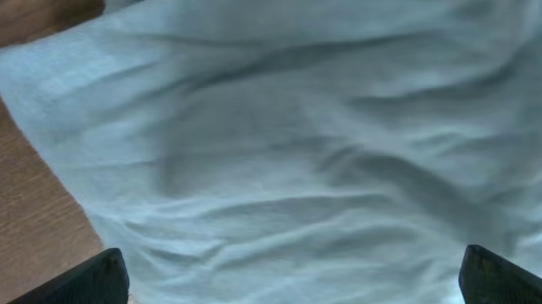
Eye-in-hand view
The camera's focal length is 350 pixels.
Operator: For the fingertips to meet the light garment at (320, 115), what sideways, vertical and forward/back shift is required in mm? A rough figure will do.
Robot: 9 mm to the right, 30 mm up, 37 mm forward
